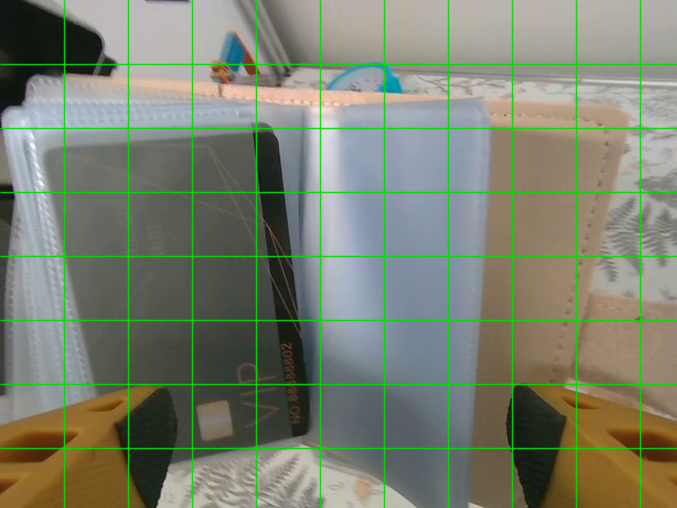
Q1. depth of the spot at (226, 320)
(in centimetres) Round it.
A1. 11 centimeters

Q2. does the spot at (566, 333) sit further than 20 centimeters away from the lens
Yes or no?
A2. no

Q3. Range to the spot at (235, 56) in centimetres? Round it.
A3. 78 centimeters

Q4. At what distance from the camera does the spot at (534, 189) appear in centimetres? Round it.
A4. 9 centimeters

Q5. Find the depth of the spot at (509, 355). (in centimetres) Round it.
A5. 10 centimeters

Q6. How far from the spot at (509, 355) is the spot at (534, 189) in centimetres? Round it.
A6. 4 centimeters

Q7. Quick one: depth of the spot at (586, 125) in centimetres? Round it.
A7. 8 centimeters

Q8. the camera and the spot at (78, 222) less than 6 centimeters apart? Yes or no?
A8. no

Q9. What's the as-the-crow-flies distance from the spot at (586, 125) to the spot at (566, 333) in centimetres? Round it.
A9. 5 centimeters

